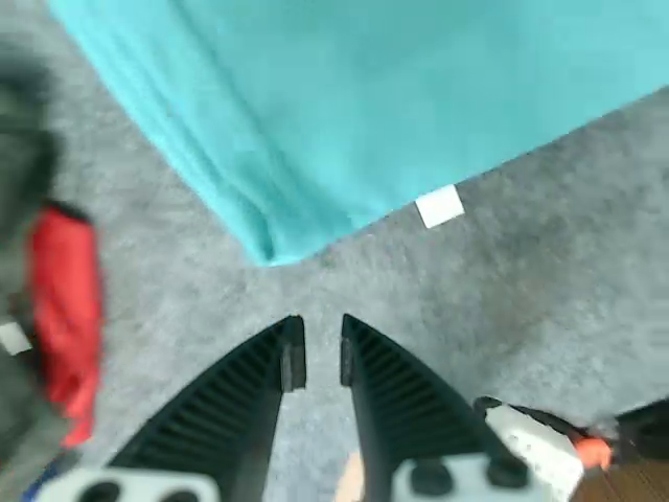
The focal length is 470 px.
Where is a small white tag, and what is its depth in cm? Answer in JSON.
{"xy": [439, 207], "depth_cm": 17.4}
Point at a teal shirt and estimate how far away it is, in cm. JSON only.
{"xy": [398, 94], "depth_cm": 15.5}
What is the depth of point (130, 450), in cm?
8.2
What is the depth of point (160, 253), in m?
0.175
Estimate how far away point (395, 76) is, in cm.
15.2
